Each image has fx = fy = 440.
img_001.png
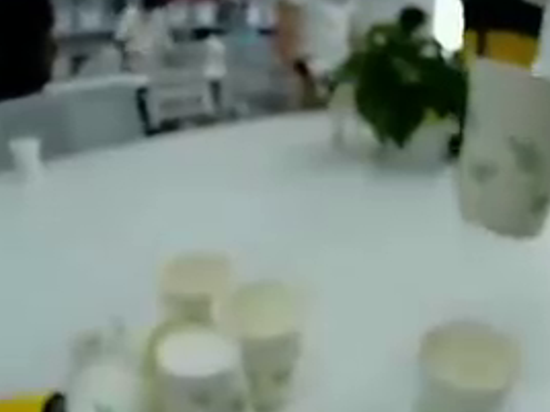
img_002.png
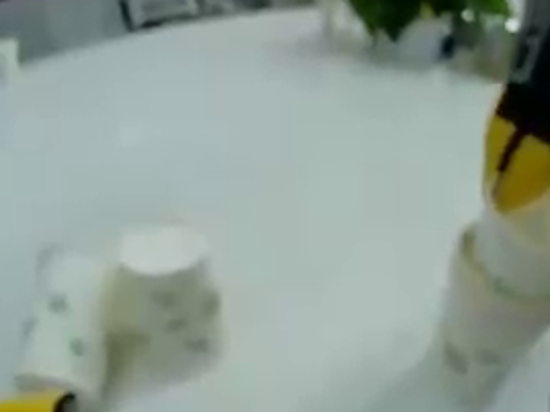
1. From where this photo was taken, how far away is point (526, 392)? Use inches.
9.3 inches
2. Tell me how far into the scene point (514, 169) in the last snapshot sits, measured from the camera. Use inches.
8.1 inches
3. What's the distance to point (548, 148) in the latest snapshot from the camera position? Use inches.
7.4 inches
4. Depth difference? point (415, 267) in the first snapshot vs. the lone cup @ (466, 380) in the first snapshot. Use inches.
11.1 inches
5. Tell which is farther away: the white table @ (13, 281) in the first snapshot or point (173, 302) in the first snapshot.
the white table @ (13, 281) in the first snapshot
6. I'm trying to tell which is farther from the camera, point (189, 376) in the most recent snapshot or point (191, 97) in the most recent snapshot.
point (191, 97) in the most recent snapshot
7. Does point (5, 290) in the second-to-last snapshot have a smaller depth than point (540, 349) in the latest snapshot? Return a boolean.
false
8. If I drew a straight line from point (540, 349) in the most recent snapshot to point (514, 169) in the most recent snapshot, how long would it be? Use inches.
6.1 inches
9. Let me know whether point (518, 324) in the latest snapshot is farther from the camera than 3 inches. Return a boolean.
true
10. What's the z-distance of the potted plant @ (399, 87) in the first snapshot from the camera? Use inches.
33.3 inches
